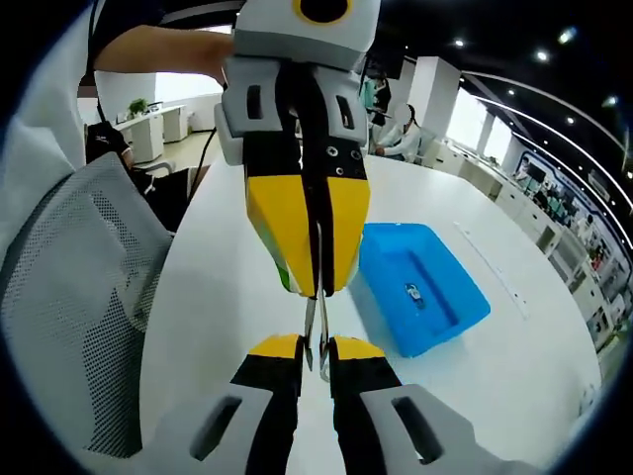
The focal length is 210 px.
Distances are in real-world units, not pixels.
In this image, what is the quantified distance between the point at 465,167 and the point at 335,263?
3.271 metres

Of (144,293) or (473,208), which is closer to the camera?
(144,293)

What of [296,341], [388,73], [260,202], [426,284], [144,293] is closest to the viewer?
[260,202]

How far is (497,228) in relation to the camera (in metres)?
0.510

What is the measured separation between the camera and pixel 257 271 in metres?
0.240

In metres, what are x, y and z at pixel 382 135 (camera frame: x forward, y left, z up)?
(2.118, -0.746, 1.243)

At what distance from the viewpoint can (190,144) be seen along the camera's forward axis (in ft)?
9.347

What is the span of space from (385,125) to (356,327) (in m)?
2.579

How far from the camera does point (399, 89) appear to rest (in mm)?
3308

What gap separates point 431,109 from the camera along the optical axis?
3.027 metres

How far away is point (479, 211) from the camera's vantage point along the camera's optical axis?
578 mm

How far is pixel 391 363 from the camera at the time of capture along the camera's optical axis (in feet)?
0.575

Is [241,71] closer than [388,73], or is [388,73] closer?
[241,71]

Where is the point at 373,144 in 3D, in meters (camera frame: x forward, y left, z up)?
(2.139, -0.631, 1.106)

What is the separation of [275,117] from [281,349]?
10.2 cm

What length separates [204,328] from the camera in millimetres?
171

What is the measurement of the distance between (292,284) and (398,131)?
8.095ft
